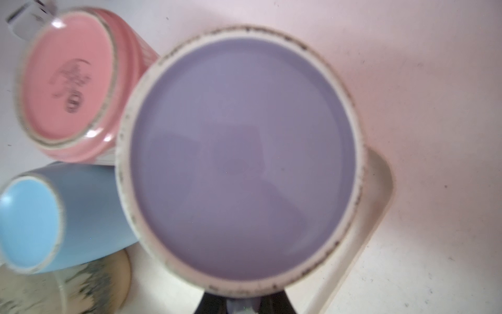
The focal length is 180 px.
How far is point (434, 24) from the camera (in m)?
0.168
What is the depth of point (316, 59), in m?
0.056
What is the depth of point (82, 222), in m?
0.110
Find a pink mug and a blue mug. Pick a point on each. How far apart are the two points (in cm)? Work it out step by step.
Pink mug: pixel (86, 60), depth: about 9.8 cm
Blue mug: pixel (63, 223), depth: about 10.3 cm
Gap across the image: about 8.9 cm
Depth gap = 10.3 - 9.8 = 0.5 cm
Total distance = sqrt(gap across the image^2 + depth gap^2) = sqrt(8.9^2 + 0.5^2) = 8.9 cm
